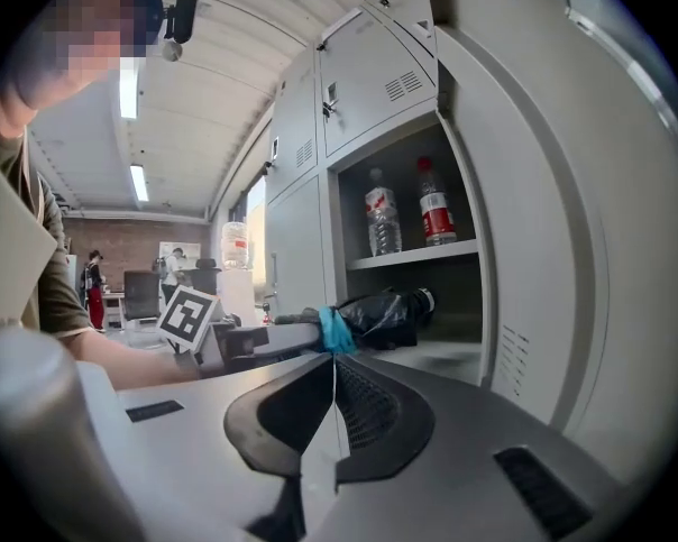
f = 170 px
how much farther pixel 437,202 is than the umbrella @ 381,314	110 millimetres
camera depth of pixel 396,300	202 millimetres
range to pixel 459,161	175 millimetres
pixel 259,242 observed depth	2538 millimetres
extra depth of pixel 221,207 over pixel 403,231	2801 millimetres
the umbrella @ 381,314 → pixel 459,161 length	229 millimetres
